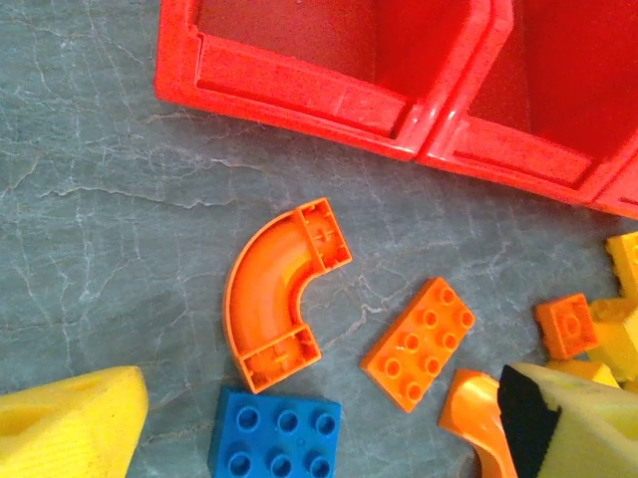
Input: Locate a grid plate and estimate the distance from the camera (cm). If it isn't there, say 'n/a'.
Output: n/a
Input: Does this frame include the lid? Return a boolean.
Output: false
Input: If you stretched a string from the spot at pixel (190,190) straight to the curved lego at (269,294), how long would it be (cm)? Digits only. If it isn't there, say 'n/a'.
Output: 5.9
